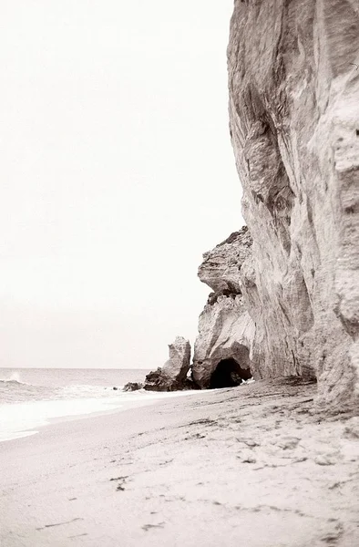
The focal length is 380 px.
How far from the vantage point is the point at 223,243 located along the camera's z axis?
26031mm

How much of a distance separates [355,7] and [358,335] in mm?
3265

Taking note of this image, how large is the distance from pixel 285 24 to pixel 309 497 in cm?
520

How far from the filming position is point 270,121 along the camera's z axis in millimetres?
6102

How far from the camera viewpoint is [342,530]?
1780 millimetres

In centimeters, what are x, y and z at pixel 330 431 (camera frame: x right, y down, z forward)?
(113, 118, 287)

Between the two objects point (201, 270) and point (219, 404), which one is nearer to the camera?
point (219, 404)

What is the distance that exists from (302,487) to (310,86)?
4.10m

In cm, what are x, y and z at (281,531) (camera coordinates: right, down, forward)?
(49, 124, 183)

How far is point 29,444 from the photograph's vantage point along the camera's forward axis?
5008 mm

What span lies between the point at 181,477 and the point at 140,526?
1.78 ft

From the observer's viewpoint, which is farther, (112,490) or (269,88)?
(269,88)

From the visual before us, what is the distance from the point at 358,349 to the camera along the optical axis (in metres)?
3.21

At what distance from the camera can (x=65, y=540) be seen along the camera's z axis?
201cm

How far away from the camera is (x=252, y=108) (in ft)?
20.9

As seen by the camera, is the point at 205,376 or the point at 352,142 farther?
the point at 205,376

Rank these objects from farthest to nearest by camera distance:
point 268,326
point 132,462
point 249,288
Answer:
point 249,288, point 268,326, point 132,462

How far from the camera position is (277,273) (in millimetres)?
7477

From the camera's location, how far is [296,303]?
6.59 meters

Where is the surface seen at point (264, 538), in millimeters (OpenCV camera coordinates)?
(403, 1253, 1812)

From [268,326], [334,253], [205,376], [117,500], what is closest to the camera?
[117,500]

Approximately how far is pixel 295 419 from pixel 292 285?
135 inches

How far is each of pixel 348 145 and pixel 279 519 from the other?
119 inches
